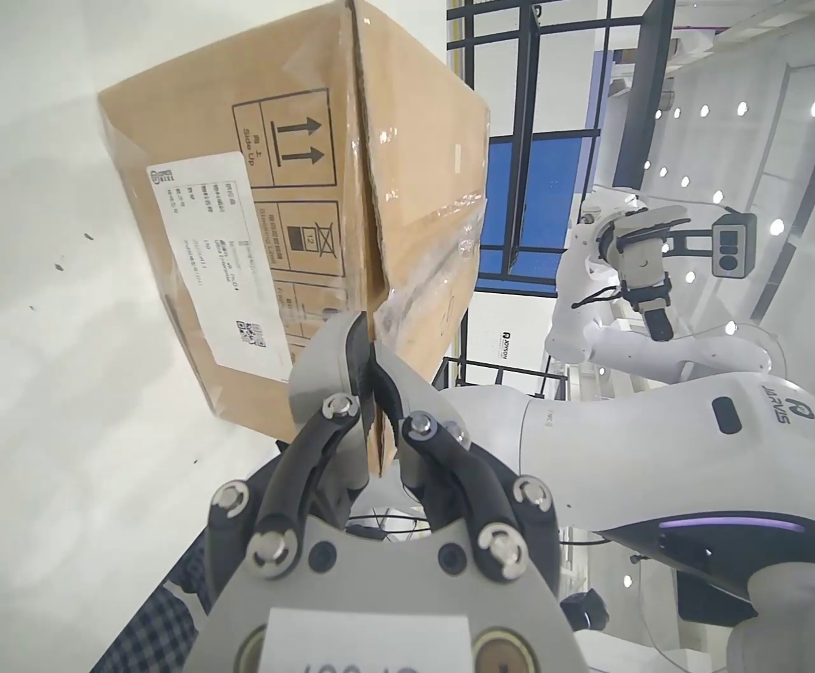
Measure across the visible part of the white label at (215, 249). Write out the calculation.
True size ≈ 12.7 cm
Edges: (194, 159), (244, 371)
Size in the image = √((244 − 194)² + (371 − 159)²) = 218 px
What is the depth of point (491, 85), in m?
2.44
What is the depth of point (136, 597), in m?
0.22
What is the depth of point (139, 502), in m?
0.21
